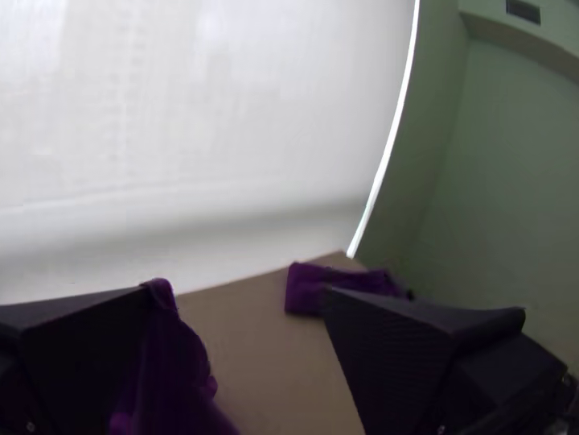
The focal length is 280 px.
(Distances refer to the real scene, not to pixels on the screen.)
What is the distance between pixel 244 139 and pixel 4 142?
0.497 meters

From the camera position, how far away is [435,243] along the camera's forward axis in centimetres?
175.5

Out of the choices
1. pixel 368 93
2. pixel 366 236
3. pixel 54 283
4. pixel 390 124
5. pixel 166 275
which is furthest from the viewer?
pixel 366 236

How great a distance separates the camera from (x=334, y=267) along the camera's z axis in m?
0.840

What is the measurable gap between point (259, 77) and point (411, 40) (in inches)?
29.62

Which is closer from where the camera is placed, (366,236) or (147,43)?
(147,43)

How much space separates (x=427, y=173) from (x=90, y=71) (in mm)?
1625

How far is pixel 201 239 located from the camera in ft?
2.143

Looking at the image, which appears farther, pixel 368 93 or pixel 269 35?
pixel 368 93

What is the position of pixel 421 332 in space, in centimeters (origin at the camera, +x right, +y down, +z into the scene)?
(3.2, 2.6, 5.5)

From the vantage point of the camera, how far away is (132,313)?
0.253 feet

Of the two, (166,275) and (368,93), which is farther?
(368,93)

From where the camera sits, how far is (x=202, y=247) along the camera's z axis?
2.183ft

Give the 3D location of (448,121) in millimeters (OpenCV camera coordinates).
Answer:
(994, -570, 1420)

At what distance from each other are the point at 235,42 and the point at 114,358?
0.568 metres

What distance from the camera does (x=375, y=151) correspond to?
100.1 cm

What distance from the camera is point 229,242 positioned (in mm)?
720

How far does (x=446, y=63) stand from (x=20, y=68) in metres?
1.701

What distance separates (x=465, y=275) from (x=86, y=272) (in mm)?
1992

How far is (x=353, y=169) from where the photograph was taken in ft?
3.119

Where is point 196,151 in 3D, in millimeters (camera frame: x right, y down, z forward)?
(-187, -138, 536)

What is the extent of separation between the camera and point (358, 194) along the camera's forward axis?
105.4 centimetres

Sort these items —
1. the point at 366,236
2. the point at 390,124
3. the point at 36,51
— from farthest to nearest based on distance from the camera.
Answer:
1. the point at 366,236
2. the point at 390,124
3. the point at 36,51
